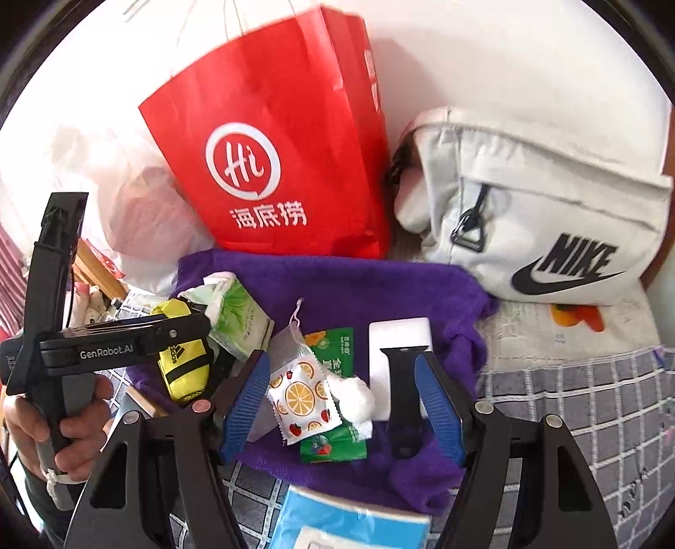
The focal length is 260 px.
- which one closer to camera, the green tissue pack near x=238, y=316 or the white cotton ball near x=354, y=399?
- the white cotton ball
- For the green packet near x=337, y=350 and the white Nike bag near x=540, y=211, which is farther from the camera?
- the green packet
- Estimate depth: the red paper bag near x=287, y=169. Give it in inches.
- approx. 8.3 inches
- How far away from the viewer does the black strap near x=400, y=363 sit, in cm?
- approx. 17.0 centimeters
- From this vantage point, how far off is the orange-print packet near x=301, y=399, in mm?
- approx. 195 millimeters
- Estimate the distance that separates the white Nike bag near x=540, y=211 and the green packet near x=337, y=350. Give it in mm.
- approx. 219 millimeters
